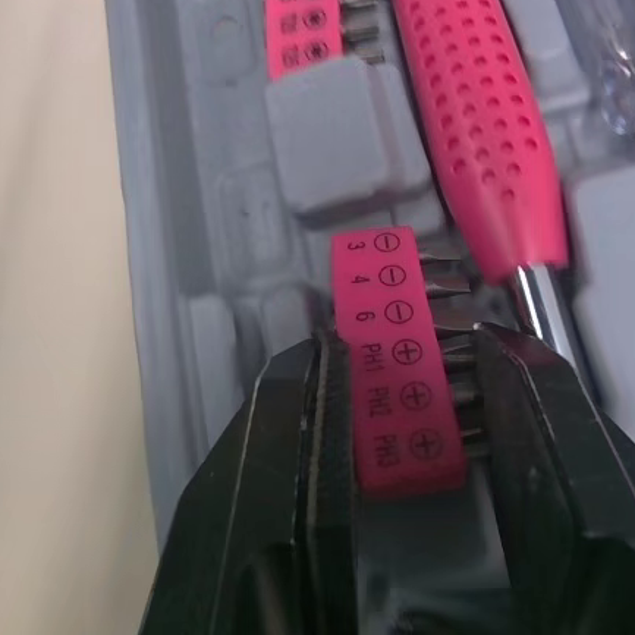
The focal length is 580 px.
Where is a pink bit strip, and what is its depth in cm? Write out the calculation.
Position in the image: (395, 357)
Edges: (375, 230), (415, 493)
Size in the image = sqrt((415 - 375)**2 + (493 - 230)**2) = 266 px
True size ~ 4.6 cm
Depth = focal length * true size / size in the image = 580 * 4.6 / 266 = 10.0 cm
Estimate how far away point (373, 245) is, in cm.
10.5
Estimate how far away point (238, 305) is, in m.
0.114
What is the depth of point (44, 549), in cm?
12.0
